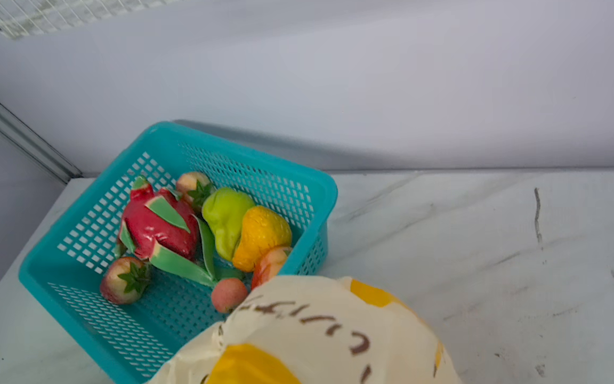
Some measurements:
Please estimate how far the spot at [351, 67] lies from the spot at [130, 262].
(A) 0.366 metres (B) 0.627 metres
(A)
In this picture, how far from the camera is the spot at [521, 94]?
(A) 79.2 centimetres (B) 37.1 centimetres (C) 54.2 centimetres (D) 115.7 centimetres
(B)
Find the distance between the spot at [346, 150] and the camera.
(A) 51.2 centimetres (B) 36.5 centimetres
(A)
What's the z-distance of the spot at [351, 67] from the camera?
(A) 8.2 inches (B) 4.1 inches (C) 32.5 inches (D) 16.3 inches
(D)
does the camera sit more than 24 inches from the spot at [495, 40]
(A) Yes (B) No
(B)
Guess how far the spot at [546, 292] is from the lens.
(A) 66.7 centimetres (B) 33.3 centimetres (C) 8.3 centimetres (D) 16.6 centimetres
(B)
